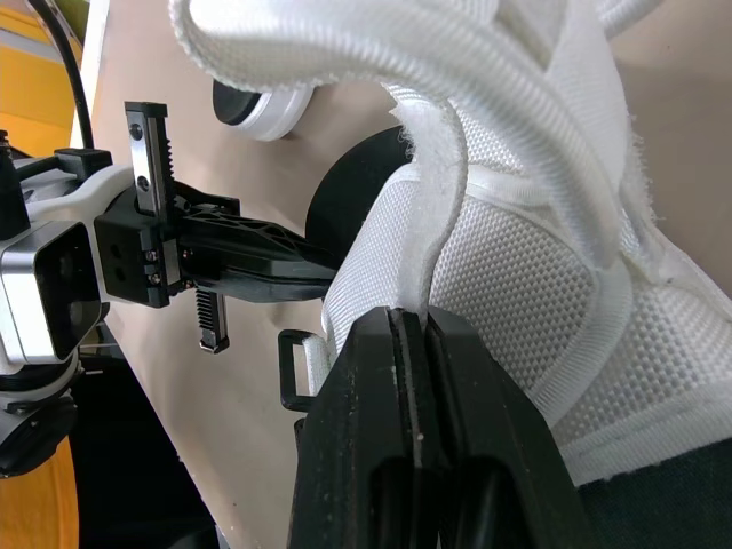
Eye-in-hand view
the point at x=57, y=255 vs the white strap at x=439, y=217 depth delta - 67 mm.
camera proximity the point at x=707, y=436 vs the point at x=241, y=374 - The point at x=707, y=436.
the point at x=641, y=455 z distance from camera - 78 mm.
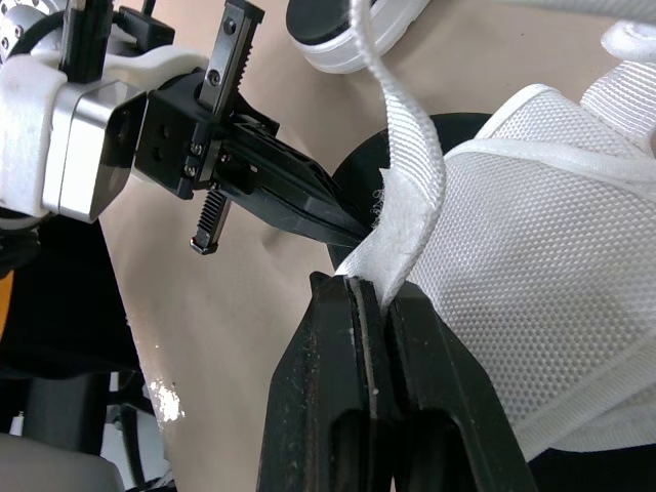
camera proximity the point at x=202, y=419 vs the point at x=587, y=308 - The point at x=587, y=308.
the point at x=86, y=35 z distance from camera - 113 mm.
